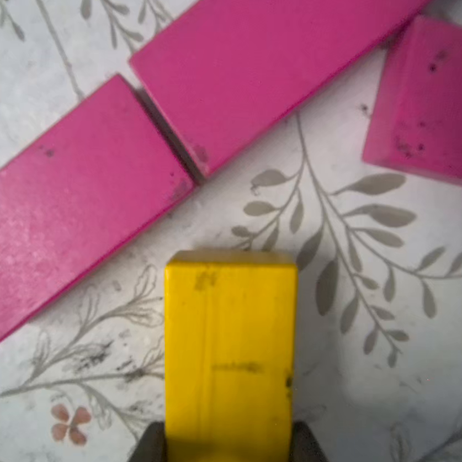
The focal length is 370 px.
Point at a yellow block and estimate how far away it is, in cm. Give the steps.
Position in the image: (228, 291)
Endpoints: (166, 385), (290, 389)
Size in pixels = √((290 - 166)² + (389 - 385)²) = 124 px
True size ≈ 2.8 cm
Depth = focal length · true size / size in pixels = 370 · 2.8 / 124 = 8.4 cm
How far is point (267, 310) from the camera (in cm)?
8.3
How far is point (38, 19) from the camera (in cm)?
9.2
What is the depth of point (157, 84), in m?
0.080
